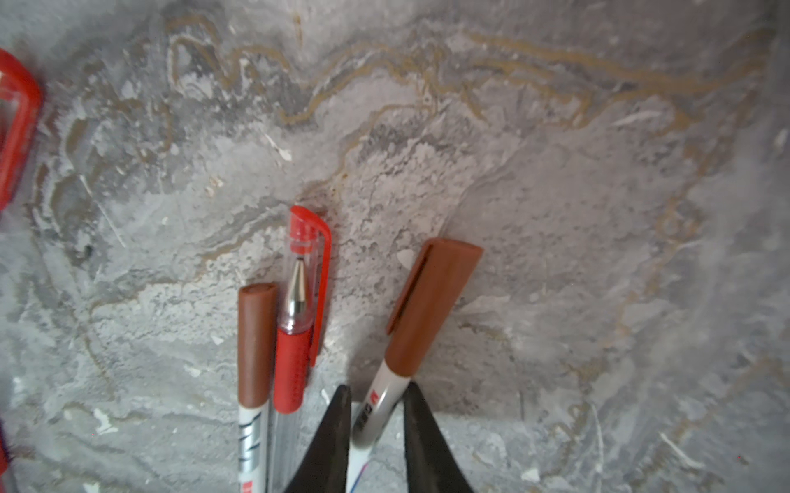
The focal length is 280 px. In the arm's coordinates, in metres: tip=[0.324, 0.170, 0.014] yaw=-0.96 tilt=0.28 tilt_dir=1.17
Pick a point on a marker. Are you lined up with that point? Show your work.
Marker: pixel (371, 420)
Going straight down, the gripper lands at: (381, 400)
Gap right in the picture ≈ 0.001 m
Gap up in the picture ≈ 0.010 m, ignoring height (the point only appears below the landing spot because of the viewpoint)
Picture right, in the arm's axes = (cos(yaw), sin(yaw)) = (cos(-0.96), sin(-0.96)) = (0.574, -0.819)
Picture up, in the arm's axes = (-sin(yaw), cos(yaw)) = (0.819, 0.574)
Move = gap right * picture right + gap up * picture up = 0.001 * (0.574, -0.819) + 0.010 * (0.819, 0.574) = (0.009, 0.005) m
New position = tip + move = (0.324, 0.170) + (0.009, 0.005) = (0.333, 0.175) m
Length of the move = sqrt(0.009^2 + 0.005^2) = 0.010 m
Lined up (within 0.02 m)? 0.010 < 0.02, so yes
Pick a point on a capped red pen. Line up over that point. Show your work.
Capped red pen: pixel (299, 325)
Going straight down, the gripper lands at: (381, 400)
Gap right in the picture ≈ -0.025 m
Gap up in the picture ≈ 0.026 m
Picture right, in the arm's axes = (cos(yaw), sin(yaw)) = (cos(-0.96), sin(-0.96)) = (0.574, -0.819)
Picture up, in the arm's axes = (-sin(yaw), cos(yaw)) = (0.819, 0.574)
Move = gap right * picture right + gap up * picture up = -0.025 * (0.574, -0.819) + 0.026 * (0.819, 0.574) = (0.007, 0.035) m
New position = tip + move = (0.324, 0.170) + (0.007, 0.035) = (0.331, 0.205) m
Length of the move = sqrt(0.007^2 + 0.035^2) = 0.036 m
Lined up to begin with (within 0.02 m)? 0.036 >= 0.02, so no
